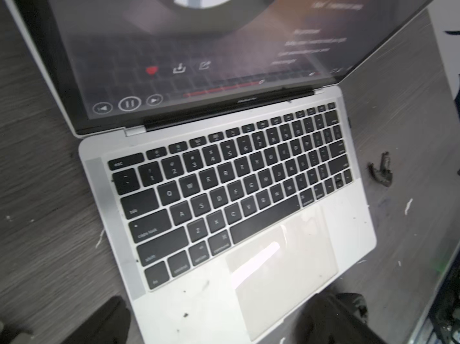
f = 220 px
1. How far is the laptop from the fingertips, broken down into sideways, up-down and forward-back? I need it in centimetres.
left by 1.6 centimetres, up by 7.4 centimetres, forward by 11.3 centimetres
